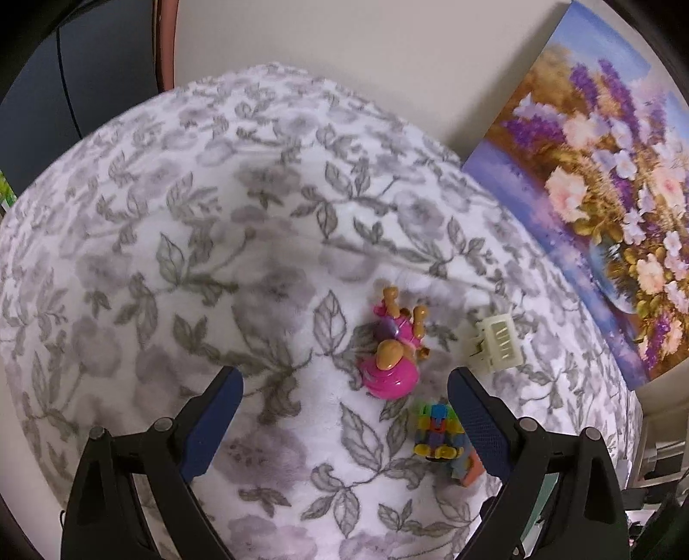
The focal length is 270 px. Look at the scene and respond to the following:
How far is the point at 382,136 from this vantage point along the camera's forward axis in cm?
33.6

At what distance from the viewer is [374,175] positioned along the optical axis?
0.950 feet

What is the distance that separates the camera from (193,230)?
205 mm

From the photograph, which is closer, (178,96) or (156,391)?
(156,391)

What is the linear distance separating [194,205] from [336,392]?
0.708 ft

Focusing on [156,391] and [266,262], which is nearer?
[156,391]

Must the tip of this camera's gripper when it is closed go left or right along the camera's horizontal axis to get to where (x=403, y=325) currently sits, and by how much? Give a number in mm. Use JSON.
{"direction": "right", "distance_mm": 46}

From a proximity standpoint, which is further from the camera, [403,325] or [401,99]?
[401,99]

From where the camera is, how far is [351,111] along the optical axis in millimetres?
354

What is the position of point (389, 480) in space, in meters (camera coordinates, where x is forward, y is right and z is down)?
(0.162, 0.035, 0.140)

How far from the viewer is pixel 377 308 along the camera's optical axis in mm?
205

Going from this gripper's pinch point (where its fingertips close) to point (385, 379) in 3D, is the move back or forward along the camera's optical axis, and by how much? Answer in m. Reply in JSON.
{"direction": "forward", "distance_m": 0.034}

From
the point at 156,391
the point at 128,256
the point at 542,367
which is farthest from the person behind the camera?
the point at 542,367

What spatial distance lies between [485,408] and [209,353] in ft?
0.576

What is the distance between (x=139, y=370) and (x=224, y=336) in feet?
0.253

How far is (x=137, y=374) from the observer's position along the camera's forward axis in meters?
0.149

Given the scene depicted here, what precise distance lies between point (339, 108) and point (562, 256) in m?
0.431

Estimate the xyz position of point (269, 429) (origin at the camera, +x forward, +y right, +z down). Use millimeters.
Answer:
(161, -51, 92)

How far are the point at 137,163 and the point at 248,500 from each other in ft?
1.240

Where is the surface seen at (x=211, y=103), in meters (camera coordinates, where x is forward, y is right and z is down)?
(0.302, -0.212, -0.310)

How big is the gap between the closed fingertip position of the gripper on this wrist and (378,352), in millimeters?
47

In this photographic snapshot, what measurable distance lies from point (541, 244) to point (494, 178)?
0.129 meters

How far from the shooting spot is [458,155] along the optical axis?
389 millimetres

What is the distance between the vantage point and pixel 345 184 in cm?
27.2

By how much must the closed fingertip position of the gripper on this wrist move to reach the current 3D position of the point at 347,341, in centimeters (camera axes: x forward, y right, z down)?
(7.1, 0.4, 0.0)

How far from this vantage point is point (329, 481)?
0.507 ft

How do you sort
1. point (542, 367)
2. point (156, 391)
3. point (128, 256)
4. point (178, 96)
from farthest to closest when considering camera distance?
point (178, 96), point (542, 367), point (128, 256), point (156, 391)
